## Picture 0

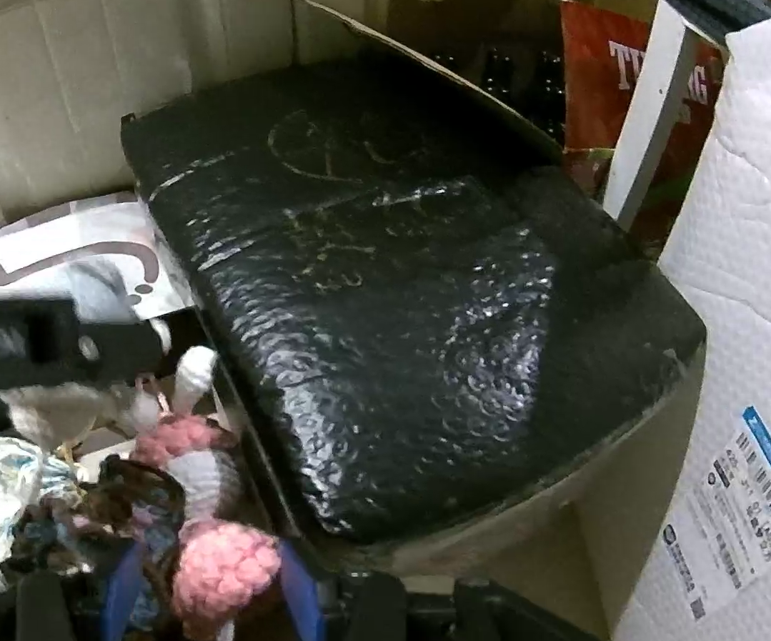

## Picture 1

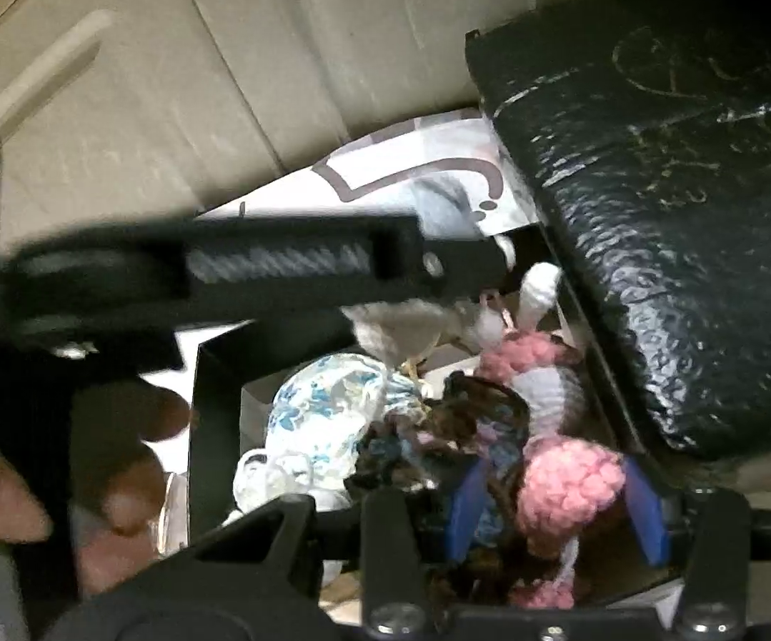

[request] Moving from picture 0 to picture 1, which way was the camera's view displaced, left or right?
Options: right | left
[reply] left
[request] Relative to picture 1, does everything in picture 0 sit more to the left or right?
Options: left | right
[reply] left
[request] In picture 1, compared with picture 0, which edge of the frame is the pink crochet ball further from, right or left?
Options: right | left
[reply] left
